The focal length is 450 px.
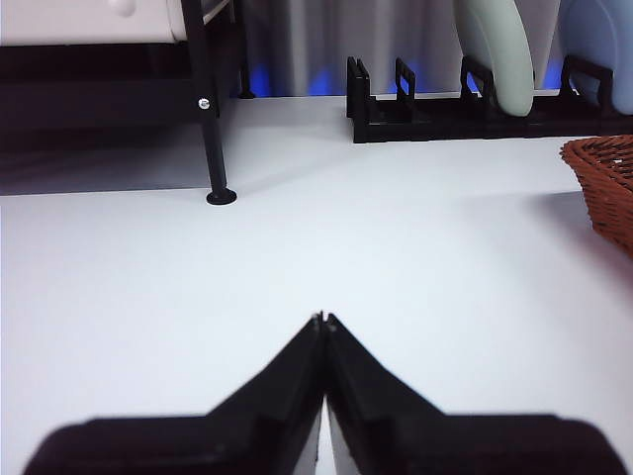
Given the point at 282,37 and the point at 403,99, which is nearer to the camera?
the point at 403,99

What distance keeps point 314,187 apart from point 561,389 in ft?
0.923

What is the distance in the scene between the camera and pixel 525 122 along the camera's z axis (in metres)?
0.556

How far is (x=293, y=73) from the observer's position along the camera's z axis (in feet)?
2.366

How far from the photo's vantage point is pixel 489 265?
0.335 meters

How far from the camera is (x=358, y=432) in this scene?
0.077 metres

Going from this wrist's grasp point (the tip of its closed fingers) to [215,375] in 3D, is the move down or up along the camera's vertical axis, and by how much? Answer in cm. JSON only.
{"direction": "down", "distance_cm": 5.0}

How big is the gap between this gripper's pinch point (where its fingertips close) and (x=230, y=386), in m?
0.135

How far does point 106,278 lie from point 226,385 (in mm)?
142

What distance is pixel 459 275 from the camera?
325mm

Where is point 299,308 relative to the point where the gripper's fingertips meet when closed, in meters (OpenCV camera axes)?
(-0.016, 0.020, 0.166)

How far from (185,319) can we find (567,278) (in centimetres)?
26.5

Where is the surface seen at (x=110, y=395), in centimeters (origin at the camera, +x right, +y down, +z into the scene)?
(-11.5, 8.4, 24.3)

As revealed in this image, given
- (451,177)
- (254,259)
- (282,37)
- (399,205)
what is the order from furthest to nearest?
(282,37), (451,177), (399,205), (254,259)

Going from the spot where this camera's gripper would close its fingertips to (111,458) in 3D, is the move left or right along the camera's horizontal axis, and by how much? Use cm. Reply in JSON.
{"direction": "left", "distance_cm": 2.4}

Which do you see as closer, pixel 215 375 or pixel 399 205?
pixel 215 375

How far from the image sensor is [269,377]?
0.300 feet

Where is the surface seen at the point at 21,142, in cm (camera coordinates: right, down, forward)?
(-38.2, -12.2, 56.8)

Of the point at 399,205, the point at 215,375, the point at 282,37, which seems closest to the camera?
the point at 215,375

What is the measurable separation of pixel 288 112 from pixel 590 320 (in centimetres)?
49.9

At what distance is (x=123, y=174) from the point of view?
1.584 feet

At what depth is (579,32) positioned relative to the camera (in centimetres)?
58.0

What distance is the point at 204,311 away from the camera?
0.972 feet

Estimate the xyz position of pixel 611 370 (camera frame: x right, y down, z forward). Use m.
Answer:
(0.161, 0.074, 0.252)

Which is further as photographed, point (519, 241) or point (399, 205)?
point (399, 205)

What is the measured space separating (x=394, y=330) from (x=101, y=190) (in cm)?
33.2

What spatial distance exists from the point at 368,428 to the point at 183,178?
43.8cm
